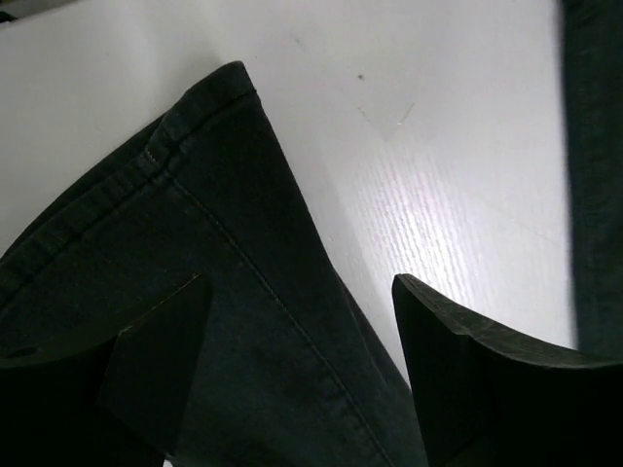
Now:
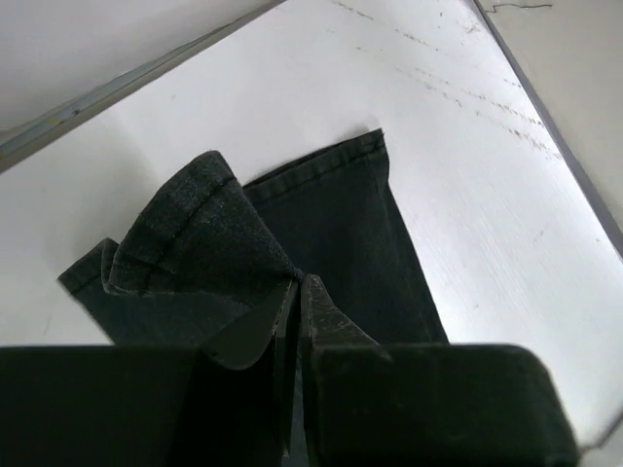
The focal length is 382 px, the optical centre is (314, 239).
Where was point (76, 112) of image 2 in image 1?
out of view
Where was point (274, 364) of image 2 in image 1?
on the gripper
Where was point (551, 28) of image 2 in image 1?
out of view
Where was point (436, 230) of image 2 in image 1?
out of view
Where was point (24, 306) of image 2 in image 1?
[388, 85]
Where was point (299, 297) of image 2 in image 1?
on the gripper
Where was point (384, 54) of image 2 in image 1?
out of view
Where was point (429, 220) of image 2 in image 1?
out of view
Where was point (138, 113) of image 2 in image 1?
out of view
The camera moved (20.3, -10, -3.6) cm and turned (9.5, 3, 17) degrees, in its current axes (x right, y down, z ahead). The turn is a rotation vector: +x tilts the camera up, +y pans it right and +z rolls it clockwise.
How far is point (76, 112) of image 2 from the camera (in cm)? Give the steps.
Match in image 1: out of view, so can't triangulate
Depth ≈ 26.5 cm
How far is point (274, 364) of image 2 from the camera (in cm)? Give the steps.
Match in image 1: it moves with the camera, so can't triangulate
Depth ≈ 8.1 cm
